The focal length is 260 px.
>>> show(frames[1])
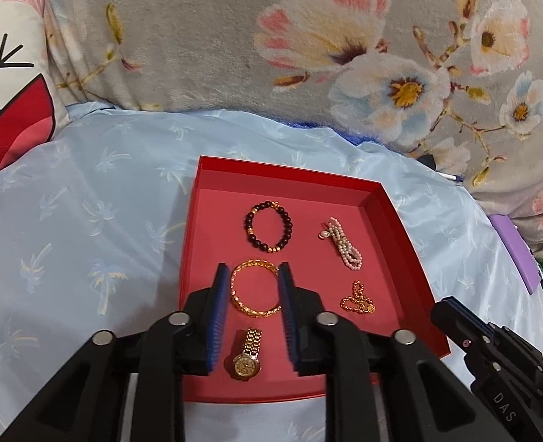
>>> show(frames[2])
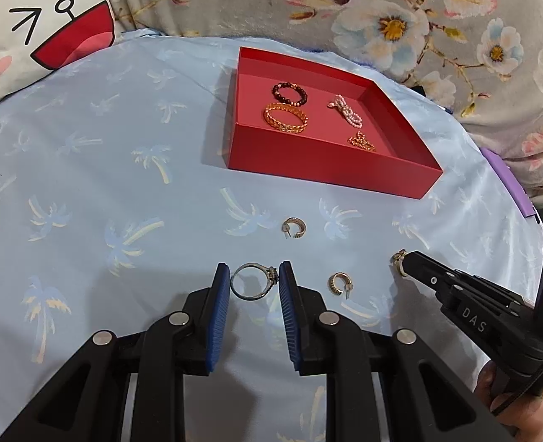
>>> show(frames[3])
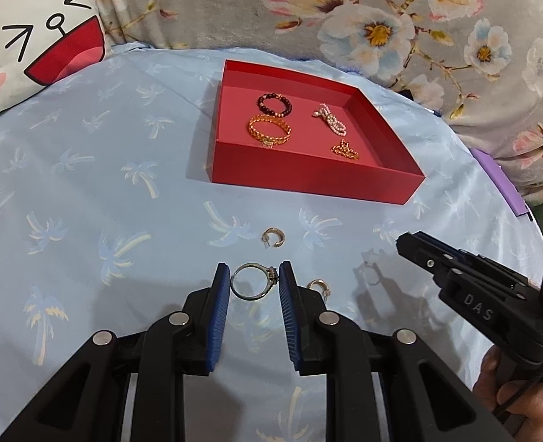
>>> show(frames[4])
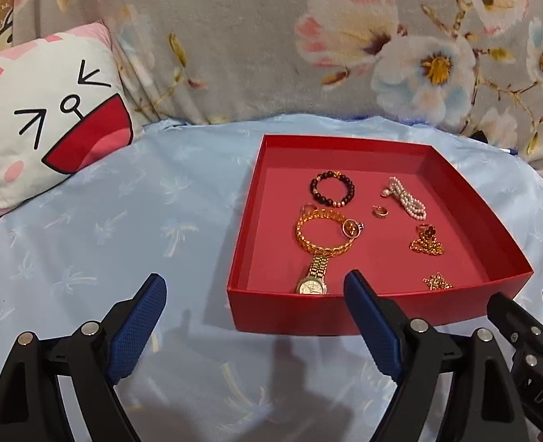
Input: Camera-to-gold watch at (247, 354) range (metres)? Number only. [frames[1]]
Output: 0.183
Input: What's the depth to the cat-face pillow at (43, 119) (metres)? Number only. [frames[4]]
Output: 0.262
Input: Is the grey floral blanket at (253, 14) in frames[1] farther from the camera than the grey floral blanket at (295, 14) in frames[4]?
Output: No.
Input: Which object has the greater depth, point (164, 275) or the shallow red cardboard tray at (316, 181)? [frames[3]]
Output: shallow red cardboard tray at (316, 181)
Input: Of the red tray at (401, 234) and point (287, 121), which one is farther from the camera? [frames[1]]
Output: point (287, 121)
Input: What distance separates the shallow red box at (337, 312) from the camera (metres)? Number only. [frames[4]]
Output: 0.140
